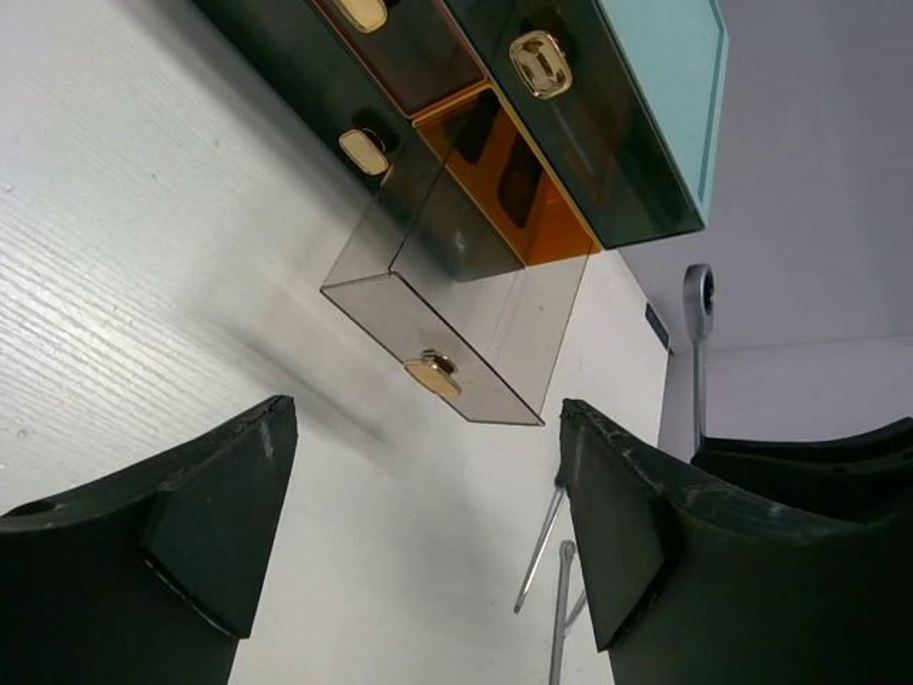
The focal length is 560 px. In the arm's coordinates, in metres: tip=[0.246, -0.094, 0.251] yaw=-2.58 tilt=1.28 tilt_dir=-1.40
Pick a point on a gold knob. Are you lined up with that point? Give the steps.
Gold knob: at (432, 370)
Going straight down, the gripper lands at: (85, 435)
Offset right in the picture: about 0.135 m
Offset up in the picture: about 0.040 m
Picture right, in the arm's axes = (cos(yaw), sin(yaw)) = (cos(-2.58), sin(-2.58)) = (-0.846, -0.533)
Picture up, in the arm's axes = (-sin(yaw), cos(yaw)) = (0.533, -0.846)
Move = offset right * picture right + offset up * picture up = 0.135 * (-0.846, -0.533) + 0.040 * (0.533, -0.846) = (-0.093, -0.106) m
Goal = tip + move = (0.246, -0.094) + (-0.093, -0.106) = (0.153, -0.200) m
Length of the move = sqrt((-0.093)^2 + (-0.106)^2) = 0.141 m
Lined up (within 0.02 m)? 0.141 >= 0.02, so no
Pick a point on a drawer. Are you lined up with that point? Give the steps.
Drawer: at (619, 114)
Going straight down, the gripper lands at: (85, 435)
Offset right in the picture: about 0.186 m
Offset up in the picture: about 0.192 m
Picture right, in the arm's axes = (cos(yaw), sin(yaw)) = (cos(-2.58), sin(-2.58)) = (-0.846, -0.533)
Picture up, in the arm's axes = (-sin(yaw), cos(yaw)) = (0.533, -0.846)
Move = offset right * picture right + offset up * picture up = 0.186 * (-0.846, -0.533) + 0.192 * (0.533, -0.846) = (-0.055, -0.262) m
Goal = tip + move = (0.246, -0.094) + (-0.055, -0.262) = (0.191, -0.356) m
Length of the move = sqrt((-0.055)^2 + (-0.262)^2) = 0.268 m
Lined up (within 0.02 m)? 0.268 >= 0.02, so no
